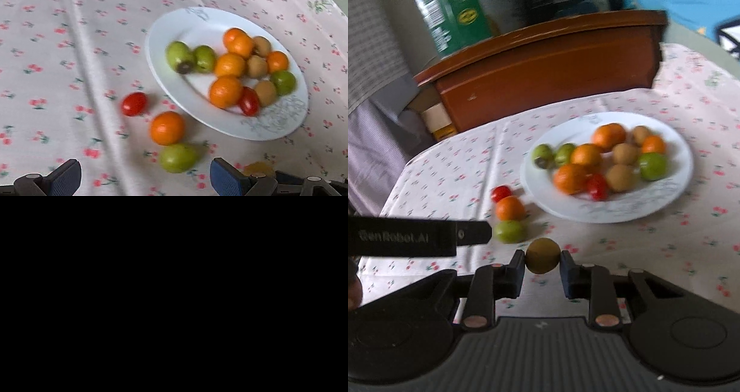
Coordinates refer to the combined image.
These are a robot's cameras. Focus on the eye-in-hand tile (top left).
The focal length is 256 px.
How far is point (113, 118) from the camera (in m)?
0.220
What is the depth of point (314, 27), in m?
0.326
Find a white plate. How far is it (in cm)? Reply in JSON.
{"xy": [180, 25], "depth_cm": 30.4}
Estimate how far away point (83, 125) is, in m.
0.211
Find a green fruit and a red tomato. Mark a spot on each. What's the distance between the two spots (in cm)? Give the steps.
Green fruit: pixel (177, 157), depth ≈ 18.6 cm
Red tomato: pixel (134, 104), depth ≈ 21.7 cm
Gap across the image ≈ 5.2 cm
Depth gap = 21.7 - 18.6 = 3.1 cm
Total distance = √(gap across the image² + depth gap²) = √(5.2² + 3.1²) = 6.1 cm
